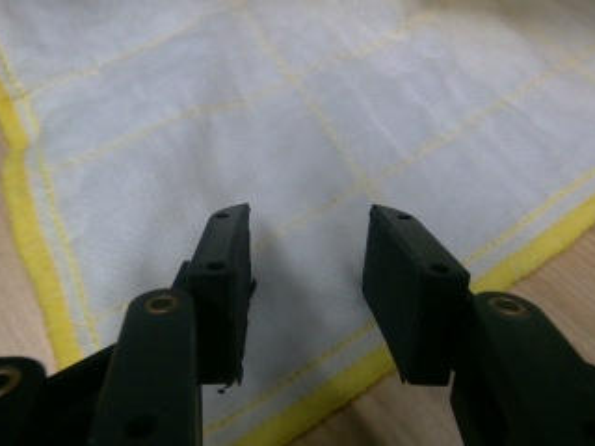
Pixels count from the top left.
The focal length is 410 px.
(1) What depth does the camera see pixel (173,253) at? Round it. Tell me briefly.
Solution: Pixel (173,253) is at a depth of 11 cm.
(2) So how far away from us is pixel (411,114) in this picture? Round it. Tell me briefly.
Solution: Looking through the camera, pixel (411,114) is about 14 cm away.
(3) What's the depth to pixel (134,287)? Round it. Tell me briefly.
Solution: Relative to the camera, pixel (134,287) sits at a depth of 11 cm.
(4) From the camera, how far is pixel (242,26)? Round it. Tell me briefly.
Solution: Pixel (242,26) lies at roughly 16 cm from the camera.
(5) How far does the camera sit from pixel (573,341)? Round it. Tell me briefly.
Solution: The distance from the camera to pixel (573,341) is 11 cm.
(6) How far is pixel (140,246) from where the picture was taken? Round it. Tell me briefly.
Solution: Pixel (140,246) sits 11 cm from the camera.
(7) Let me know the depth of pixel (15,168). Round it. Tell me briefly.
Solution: Measured from the camera, pixel (15,168) is 12 cm away.
